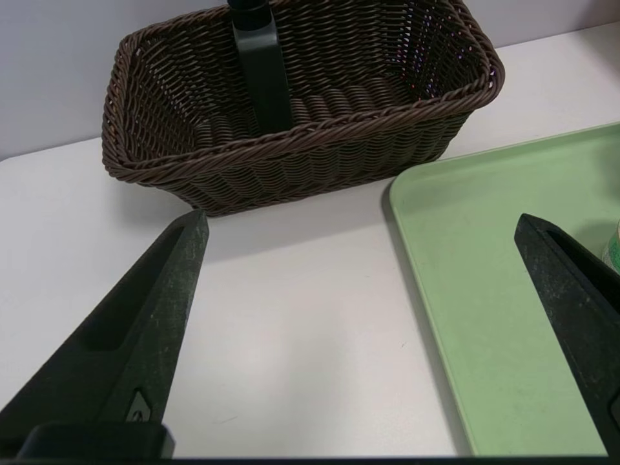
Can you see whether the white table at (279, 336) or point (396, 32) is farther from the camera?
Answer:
My answer is point (396, 32).
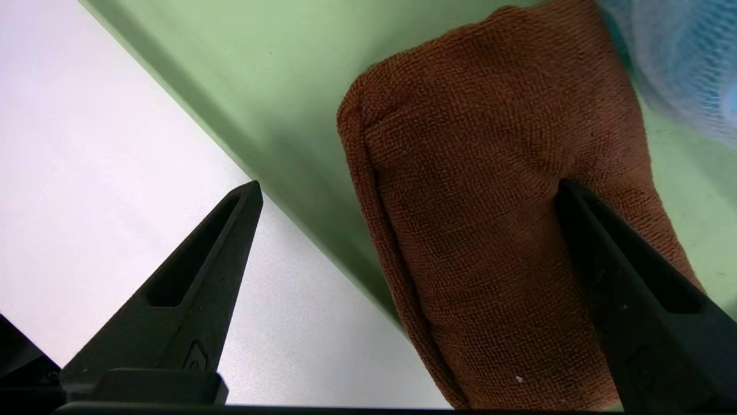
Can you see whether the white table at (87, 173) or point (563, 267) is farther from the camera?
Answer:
My answer is the white table at (87, 173).
